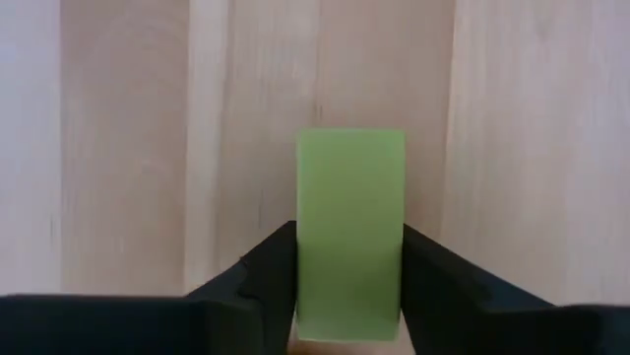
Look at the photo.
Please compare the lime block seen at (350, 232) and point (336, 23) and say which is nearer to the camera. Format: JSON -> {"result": "lime block seen at (350, 232)"}
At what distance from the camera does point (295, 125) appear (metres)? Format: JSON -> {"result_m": 0.112}
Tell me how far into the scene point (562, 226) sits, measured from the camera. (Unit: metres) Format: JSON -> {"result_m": 0.111}
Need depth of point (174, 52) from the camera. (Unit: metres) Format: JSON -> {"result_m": 0.111}
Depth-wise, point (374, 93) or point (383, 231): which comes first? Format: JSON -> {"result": "point (383, 231)"}
